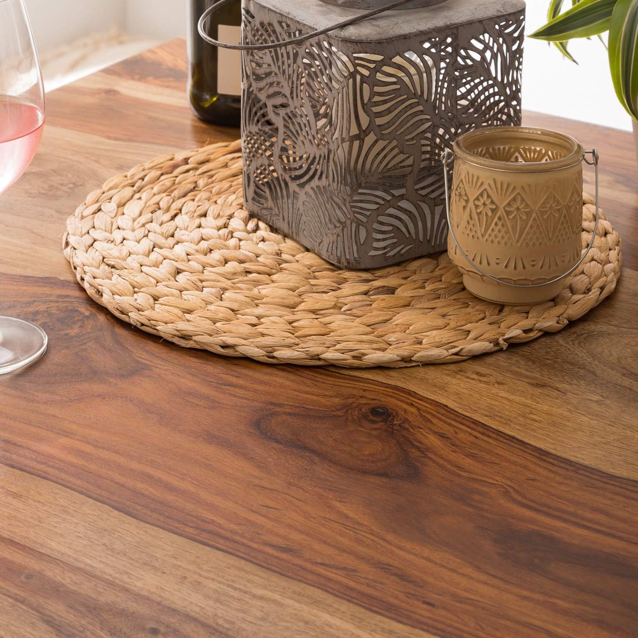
(1) Give the depth of the metal lantern located at (370,95) relative to the camera. Roughly is fine. Write numbers in words.
Solution: Eight hundred fifty-one millimetres.
(2) How far off is the woven placemat from whoever took this picture? Roughly is fine. Write numbers in words.
Solution: Eight hundred seventy-four millimetres.
(3) How far does the lantern carry handle located at (294,38) lie from the point of view of this shot? Roughly is fine. Write numbers in words.
Solution: Eight hundred seventy-two millimetres.
(4) What distance is the spot at pixel (272,65) from the camera at? Roughly is fine. Write numbers in words.
Solution: Nine hundred eighteen millimetres.
(5) depth of the spot at pixel (48,311)
Roughly is fine. Write numbers in words.
Solution: Eight hundred fifty-eight millimetres.
(6) Estimate the camera's range to the spot at pixel (309,60). Roughly is fine. Write numbers in words.
Solution: Eight hundred seventy-eight millimetres.
(7) How far does the spot at pixel (434,156) lie from the point of view of this shot? Roughly is fine. Write numbers in words.
Solution: Eight hundred eighty-eight millimetres.
(8) Give an estimate of the distance between the spot at pixel (272,65) and the metal lantern located at (370,95). Roughly is fine. Write numbers in words.
Solution: Ninety-two millimetres.
